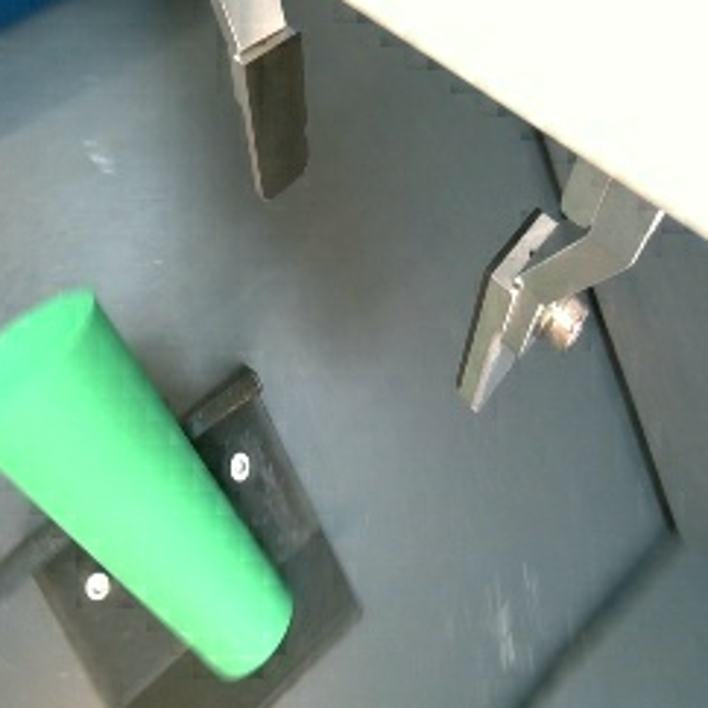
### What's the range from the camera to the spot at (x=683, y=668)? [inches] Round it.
~11 in.

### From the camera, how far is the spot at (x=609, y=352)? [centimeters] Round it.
~31 cm.

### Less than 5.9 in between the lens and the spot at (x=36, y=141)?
No.

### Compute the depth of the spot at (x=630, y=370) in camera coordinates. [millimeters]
~299 mm.

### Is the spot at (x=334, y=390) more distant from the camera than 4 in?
Yes.

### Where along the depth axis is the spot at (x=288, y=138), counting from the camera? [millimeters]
~141 mm.

